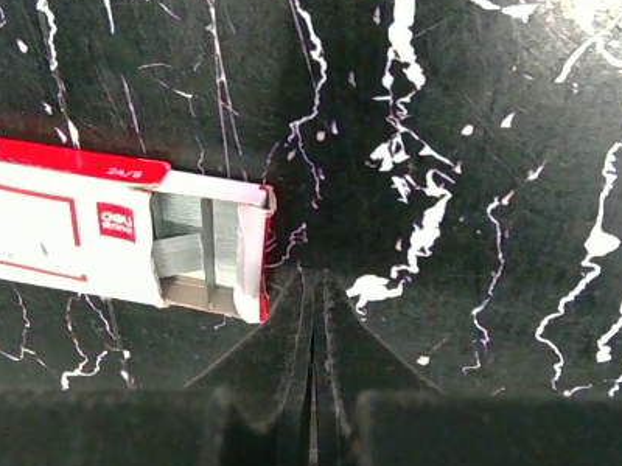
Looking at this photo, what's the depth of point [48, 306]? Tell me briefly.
0.189 meters, roughly.
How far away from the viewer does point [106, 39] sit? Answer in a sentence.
I'd estimate 0.130 meters.
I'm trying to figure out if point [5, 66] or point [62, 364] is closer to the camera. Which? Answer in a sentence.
Point [5, 66] sits closer.
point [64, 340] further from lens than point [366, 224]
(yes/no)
Yes
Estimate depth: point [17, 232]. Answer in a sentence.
The camera is 0.153 meters from point [17, 232].
